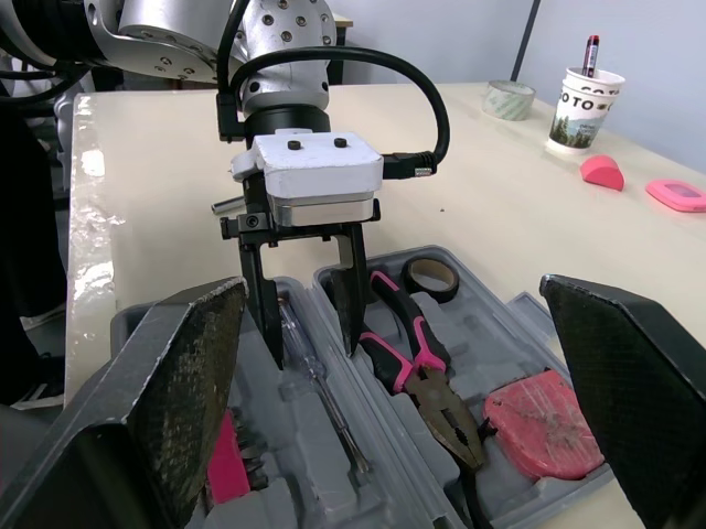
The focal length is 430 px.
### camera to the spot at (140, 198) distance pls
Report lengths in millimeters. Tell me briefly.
The spot at (140, 198) appears at a camera distance of 408mm.

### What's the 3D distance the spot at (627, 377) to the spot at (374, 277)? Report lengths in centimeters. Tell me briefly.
Measured point to point, the spot at (627, 377) and the spot at (374, 277) are 24.2cm apart.

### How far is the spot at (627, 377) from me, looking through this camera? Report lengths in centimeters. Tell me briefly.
The z-distance from the camera to the spot at (627, 377) is 7.0cm.

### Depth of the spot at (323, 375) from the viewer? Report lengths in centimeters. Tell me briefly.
Along the camera's viewing axis, the spot at (323, 375) is 24.5cm out.

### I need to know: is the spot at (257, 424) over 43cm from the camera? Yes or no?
No

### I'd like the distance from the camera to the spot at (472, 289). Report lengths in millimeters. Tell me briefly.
The camera sees the spot at (472, 289) at a depth of 314mm.

